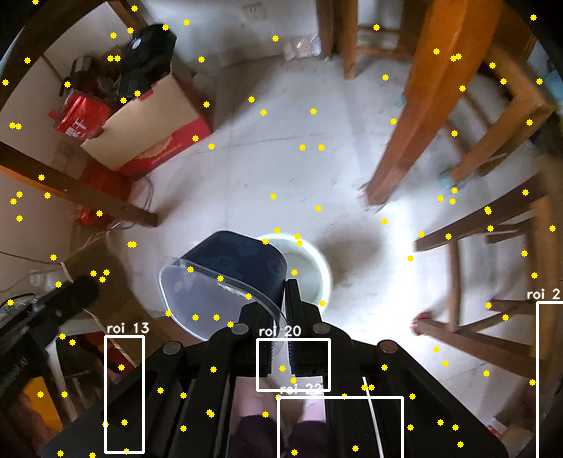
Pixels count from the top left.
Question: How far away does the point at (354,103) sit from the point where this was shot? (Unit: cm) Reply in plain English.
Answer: Measured from the camera, the point at (354,103) is 60.0 cm away.

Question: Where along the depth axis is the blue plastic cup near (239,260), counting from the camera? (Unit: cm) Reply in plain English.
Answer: In this image, the depth of the blue plastic cup near (239,260) is roughly 11.1 cm.

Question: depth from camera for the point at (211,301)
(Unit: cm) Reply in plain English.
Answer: The camera sees the point at (211,301) at a depth of 13.1 cm.

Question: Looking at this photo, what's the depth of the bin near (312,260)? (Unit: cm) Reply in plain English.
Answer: The depth at the bin near (312,260) is 37.8 cm.

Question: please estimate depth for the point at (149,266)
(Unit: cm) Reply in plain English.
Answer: The point at (149,266) lies at roughly 62.3 cm from the camera.

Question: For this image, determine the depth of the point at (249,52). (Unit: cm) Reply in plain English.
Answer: From the lens, the point at (249,52) is about 70.4 cm away.

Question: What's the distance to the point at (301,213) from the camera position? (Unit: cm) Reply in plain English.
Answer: The estimated depth of the point at (301,213) from the camera is 56.3 cm.

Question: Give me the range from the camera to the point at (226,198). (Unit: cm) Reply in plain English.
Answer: The depth of the point at (226,198) is 61.3 cm.

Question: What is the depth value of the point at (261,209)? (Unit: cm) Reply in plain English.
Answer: In this image, the depth of the point at (261,209) is roughly 58.6 cm.

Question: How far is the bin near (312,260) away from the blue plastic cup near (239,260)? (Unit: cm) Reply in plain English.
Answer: Measured point to point, the bin near (312,260) and the blue plastic cup near (239,260) are 28.2 cm apart.

